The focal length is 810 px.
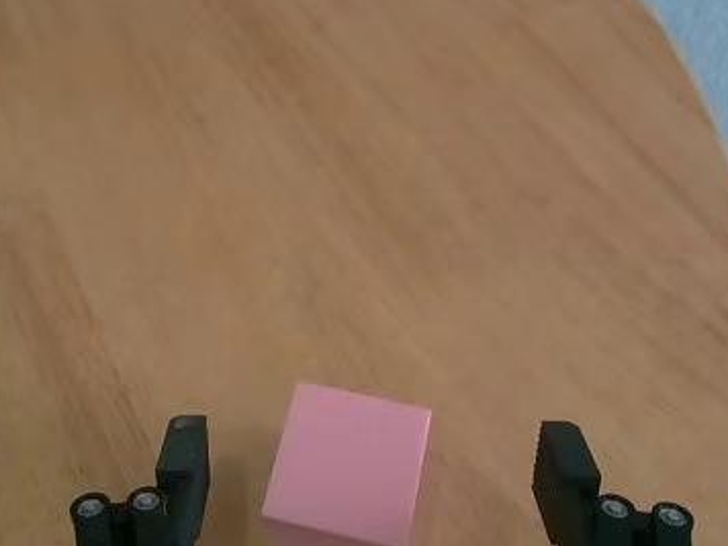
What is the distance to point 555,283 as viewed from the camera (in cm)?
23.1

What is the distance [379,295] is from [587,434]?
0.065 metres

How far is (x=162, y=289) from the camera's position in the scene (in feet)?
0.737

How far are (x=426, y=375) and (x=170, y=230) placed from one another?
8.6 centimetres

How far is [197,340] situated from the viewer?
0.712 ft

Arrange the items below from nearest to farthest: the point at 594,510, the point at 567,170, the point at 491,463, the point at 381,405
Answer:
the point at 594,510
the point at 381,405
the point at 491,463
the point at 567,170

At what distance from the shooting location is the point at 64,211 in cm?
23.8

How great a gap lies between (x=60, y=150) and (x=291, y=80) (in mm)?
79

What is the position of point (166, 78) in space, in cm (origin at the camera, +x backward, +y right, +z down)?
(-27.0, -6.8, -6.6)

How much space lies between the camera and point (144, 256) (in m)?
0.230

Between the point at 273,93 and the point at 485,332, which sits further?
the point at 273,93

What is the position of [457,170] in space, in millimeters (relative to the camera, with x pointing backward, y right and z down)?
(-252, 29, -32)

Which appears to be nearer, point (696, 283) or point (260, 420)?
point (260, 420)

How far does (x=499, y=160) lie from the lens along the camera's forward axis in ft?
0.836

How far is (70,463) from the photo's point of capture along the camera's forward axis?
19.7cm

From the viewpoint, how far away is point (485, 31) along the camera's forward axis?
11.30 inches

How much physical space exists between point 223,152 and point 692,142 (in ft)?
0.491

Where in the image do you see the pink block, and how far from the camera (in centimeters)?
(350, 477), 16.8 centimeters
